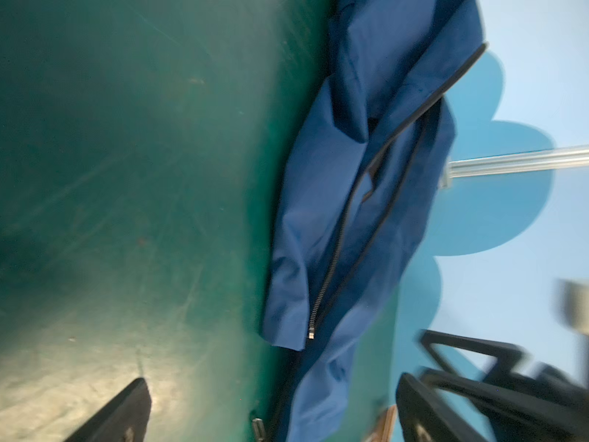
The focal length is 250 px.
Can you measure the spot at pixel [300, 301] to the spot at pixel [502, 216], in centimeters? Answer: 69.9
The spot at pixel [88, 354] — depth, in centimeters? Answer: 11.3
Can you see the jacket? Answer: yes
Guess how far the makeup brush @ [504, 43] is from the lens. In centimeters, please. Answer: no makeup brush in this image
